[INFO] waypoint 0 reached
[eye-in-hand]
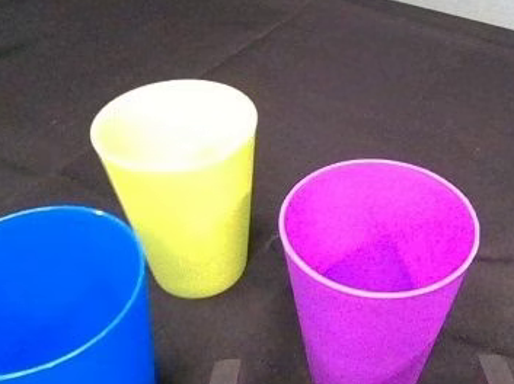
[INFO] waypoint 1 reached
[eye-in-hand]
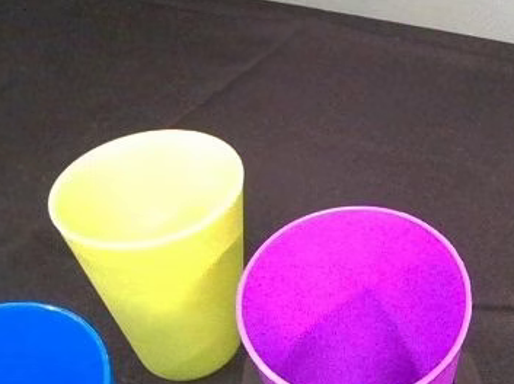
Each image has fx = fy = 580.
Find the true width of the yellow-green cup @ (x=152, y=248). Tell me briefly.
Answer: It measures about 5.5 centimeters.
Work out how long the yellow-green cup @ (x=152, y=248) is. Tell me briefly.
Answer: That's around 9.1 centimeters.
